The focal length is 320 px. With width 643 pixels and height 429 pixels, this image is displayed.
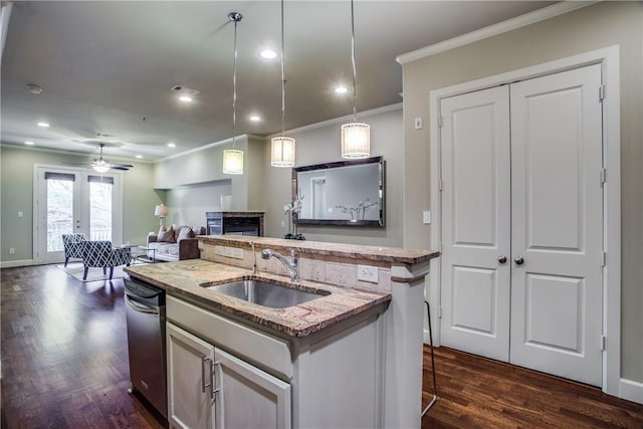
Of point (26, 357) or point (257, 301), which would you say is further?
point (26, 357)

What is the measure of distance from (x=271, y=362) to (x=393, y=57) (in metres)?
2.96

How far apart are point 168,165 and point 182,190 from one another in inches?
30.4

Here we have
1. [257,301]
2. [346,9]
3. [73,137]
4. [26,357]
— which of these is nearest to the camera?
[257,301]

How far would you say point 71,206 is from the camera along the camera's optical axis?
7.92 m

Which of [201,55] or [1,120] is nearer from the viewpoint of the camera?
[201,55]

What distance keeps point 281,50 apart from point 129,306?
96.1 inches

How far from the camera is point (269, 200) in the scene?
6328mm

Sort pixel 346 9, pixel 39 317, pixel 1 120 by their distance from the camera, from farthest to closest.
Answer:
pixel 1 120
pixel 39 317
pixel 346 9

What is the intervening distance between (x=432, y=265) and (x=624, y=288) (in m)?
1.28

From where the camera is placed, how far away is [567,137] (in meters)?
2.33

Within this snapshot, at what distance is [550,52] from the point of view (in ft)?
7.80

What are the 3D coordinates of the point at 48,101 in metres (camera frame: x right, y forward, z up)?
(-3.71, 4.32, 1.53)

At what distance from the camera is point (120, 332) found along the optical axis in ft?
11.1

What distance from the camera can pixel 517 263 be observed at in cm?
252

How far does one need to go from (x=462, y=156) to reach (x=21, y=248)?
368 inches

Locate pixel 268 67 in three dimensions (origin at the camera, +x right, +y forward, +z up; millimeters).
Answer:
(-551, 3316, 1533)

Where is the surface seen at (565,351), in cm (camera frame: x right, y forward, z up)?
(180, 235, -101)

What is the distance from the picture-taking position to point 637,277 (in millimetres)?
2082

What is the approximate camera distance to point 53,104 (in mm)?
4434

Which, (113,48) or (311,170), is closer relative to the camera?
(113,48)

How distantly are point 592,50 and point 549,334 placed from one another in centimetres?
207

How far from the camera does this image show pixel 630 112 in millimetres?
2094
